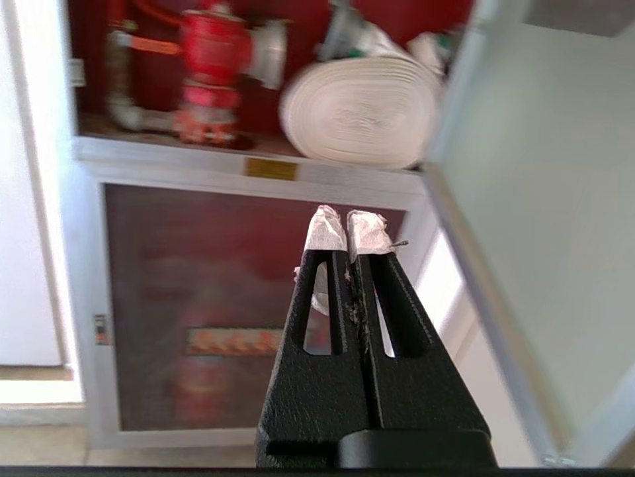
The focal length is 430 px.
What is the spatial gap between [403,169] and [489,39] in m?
0.24

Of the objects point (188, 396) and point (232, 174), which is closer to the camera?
point (232, 174)

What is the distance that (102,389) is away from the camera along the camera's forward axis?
94.7 cm

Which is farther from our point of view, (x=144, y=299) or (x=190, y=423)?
(x=190, y=423)

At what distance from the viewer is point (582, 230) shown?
362mm

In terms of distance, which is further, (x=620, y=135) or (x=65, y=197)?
(x=65, y=197)

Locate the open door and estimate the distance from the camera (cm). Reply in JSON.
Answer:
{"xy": [577, 199], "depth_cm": 37.7}

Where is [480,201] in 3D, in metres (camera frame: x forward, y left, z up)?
(0.560, -0.212, 0.049)

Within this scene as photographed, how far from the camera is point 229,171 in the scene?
71.4cm

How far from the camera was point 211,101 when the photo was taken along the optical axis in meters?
0.69

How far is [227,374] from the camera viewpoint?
3.269ft

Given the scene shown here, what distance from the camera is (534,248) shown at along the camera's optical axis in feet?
1.38

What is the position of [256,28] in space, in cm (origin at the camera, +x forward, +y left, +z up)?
(67.5, 9.6, 33.3)

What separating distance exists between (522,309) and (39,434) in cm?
141.3

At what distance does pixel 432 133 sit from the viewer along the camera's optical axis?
0.74 metres

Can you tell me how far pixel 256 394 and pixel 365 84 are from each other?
76.2cm

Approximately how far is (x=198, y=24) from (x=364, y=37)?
261 mm

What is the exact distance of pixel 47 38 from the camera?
22.79 inches
